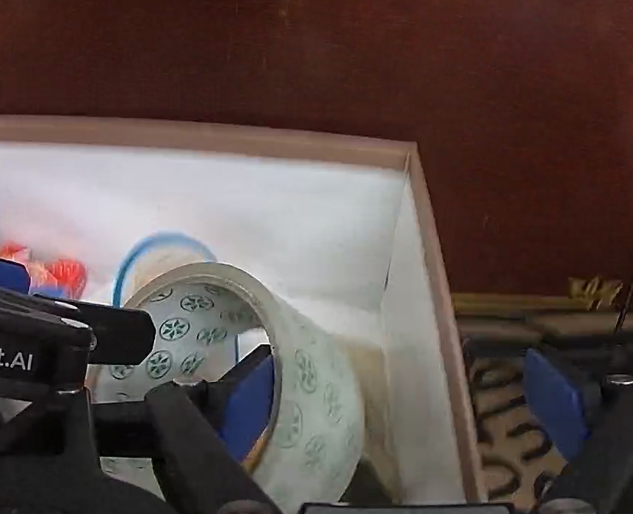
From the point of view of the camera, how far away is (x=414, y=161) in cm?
25.7

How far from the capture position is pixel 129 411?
9.1 centimetres

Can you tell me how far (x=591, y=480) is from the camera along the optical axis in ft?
0.20

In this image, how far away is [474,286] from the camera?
33.5 centimetres

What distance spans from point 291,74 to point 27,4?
0.14 meters

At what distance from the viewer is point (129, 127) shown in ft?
0.85

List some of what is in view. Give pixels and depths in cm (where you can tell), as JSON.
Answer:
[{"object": "tabletop", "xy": [319, 26], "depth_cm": 23.7}, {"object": "white box", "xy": [437, 261], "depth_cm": 21.2}, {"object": "tape roll", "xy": [312, 393]}]

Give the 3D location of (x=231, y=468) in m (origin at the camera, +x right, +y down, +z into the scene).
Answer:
(-0.012, 0.029, 0.071)

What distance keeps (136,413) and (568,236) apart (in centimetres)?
28.9

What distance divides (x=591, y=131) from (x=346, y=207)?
0.14m

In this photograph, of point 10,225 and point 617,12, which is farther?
point 10,225

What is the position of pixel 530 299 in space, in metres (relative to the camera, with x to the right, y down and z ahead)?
(0.140, 0.029, 0.341)

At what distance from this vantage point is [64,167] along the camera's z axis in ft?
0.90

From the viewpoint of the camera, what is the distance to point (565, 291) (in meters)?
0.34

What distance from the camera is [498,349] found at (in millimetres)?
317

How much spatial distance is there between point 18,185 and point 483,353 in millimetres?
293

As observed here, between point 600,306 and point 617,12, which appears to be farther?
point 600,306
